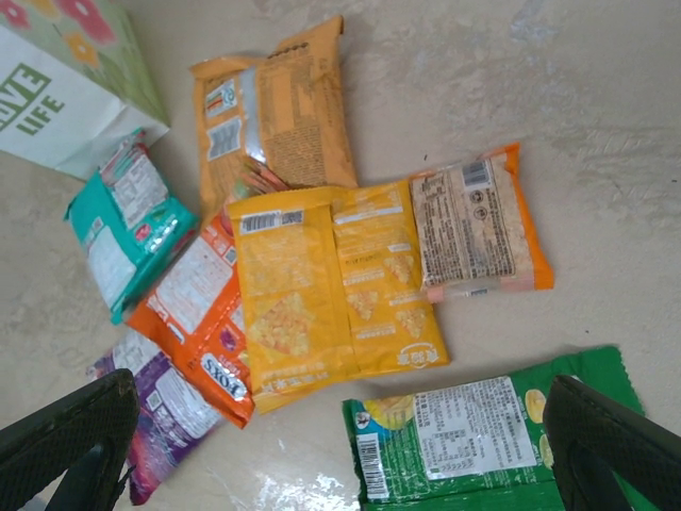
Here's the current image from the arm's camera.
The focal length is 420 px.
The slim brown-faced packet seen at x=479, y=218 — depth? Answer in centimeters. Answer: ~26.3 centimeters
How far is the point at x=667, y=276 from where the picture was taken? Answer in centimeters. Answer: ~23.2 centimeters
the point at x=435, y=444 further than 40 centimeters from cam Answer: nope
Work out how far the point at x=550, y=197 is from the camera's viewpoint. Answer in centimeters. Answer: ~26.5 centimeters
